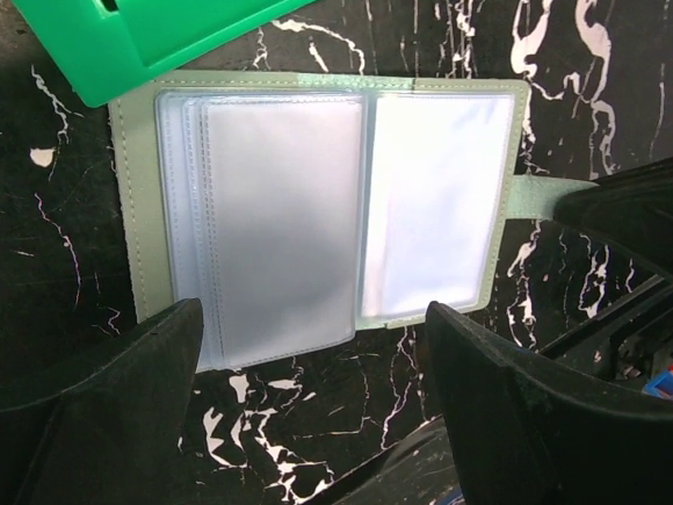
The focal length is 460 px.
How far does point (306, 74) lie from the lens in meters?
0.151

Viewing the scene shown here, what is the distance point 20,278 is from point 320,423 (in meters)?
0.142

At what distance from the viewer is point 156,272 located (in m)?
0.151

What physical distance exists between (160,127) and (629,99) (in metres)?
0.237

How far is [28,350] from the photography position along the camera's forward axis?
14.0 cm

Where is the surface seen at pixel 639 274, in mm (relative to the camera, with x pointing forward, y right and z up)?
(315, 207, -15)

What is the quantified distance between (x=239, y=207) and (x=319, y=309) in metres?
0.051

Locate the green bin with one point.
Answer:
(188, 22)

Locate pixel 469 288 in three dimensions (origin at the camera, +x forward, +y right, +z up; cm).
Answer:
(21.1, 6.1, -1.7)

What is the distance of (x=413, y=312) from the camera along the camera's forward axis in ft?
0.668

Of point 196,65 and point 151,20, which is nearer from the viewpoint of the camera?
point 151,20

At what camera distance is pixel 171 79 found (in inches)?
5.26

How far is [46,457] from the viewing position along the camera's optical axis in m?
0.062

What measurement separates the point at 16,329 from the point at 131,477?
0.076 m

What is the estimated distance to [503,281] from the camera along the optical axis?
0.245 metres

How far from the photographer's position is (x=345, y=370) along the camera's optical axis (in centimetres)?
21.1

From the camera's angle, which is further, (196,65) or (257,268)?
(257,268)

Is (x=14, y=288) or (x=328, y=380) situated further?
(x=328, y=380)
